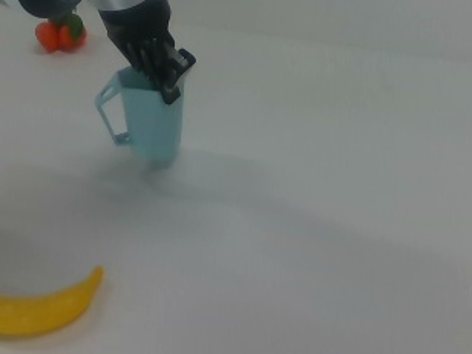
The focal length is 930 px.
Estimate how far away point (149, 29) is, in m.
0.990
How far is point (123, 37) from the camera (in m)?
0.995
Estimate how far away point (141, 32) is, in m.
0.989
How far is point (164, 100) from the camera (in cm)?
110.0
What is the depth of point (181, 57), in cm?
101.6
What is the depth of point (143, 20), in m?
0.980
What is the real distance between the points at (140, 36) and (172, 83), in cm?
8.0
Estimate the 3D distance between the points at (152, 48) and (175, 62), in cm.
3.0
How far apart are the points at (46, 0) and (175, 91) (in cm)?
28.2
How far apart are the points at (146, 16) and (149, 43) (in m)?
0.047
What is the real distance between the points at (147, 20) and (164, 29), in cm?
2.9
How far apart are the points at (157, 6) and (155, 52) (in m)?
0.060
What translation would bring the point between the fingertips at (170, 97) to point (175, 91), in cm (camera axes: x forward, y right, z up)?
-2.2, 0.7, 0.8
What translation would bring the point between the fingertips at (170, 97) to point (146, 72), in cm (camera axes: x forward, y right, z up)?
-3.4, -2.7, 2.9
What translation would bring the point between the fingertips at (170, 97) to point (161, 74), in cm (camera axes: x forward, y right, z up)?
-5.3, -0.8, 2.7
